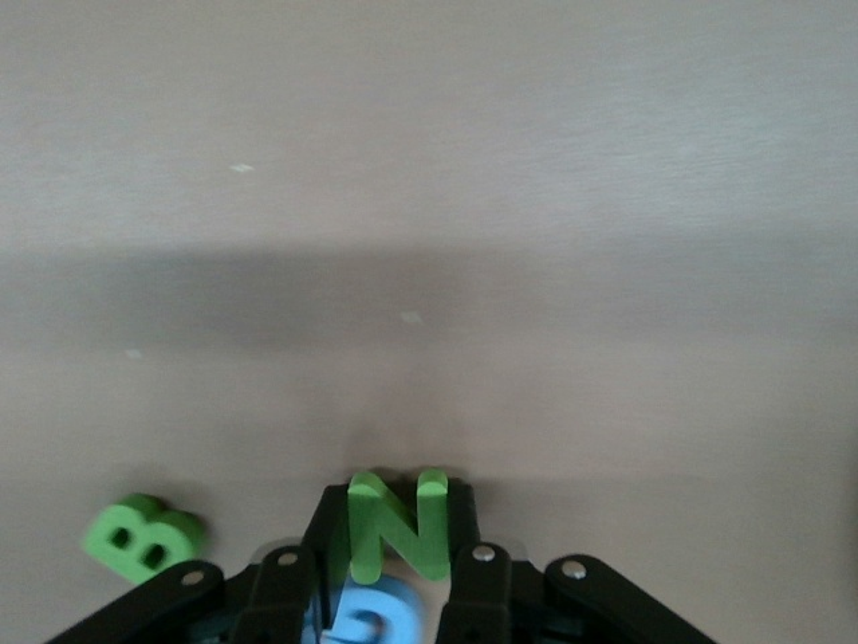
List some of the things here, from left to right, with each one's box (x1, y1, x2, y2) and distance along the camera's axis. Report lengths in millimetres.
green letter B: [83, 494, 205, 584], 160 mm
blue number 5: [322, 576, 422, 644], 161 mm

